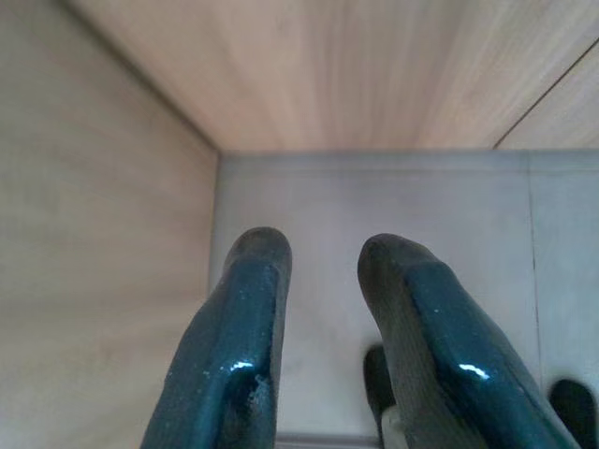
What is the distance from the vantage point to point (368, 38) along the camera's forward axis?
0.377m

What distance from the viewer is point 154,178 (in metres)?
0.495

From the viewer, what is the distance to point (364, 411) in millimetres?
625

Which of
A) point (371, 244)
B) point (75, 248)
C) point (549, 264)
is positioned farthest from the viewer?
point (549, 264)

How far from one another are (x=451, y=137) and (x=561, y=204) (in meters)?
0.239

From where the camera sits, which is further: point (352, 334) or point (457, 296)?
point (352, 334)

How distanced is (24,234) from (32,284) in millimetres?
41

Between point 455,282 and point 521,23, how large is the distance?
38.3 centimetres

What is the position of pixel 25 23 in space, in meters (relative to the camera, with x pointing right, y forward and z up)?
(-0.219, 0.299, 0.158)

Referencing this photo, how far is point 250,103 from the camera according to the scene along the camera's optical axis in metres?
0.523

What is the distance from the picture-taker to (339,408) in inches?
24.79

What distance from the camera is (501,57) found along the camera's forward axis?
396 mm

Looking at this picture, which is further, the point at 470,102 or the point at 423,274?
the point at 470,102

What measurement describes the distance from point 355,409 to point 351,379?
0.048m

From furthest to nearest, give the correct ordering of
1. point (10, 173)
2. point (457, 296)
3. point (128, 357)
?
point (128, 357), point (10, 173), point (457, 296)

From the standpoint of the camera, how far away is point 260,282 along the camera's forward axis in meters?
0.067

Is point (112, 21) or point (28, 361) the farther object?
point (112, 21)

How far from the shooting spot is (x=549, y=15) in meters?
0.335

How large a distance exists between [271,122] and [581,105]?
418mm

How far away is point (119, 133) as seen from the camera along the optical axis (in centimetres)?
41.7

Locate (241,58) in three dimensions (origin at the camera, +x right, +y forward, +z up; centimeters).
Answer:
(-6.7, 41.8, 18.3)

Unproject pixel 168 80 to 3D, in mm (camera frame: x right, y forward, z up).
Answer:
(-166, 471, 178)
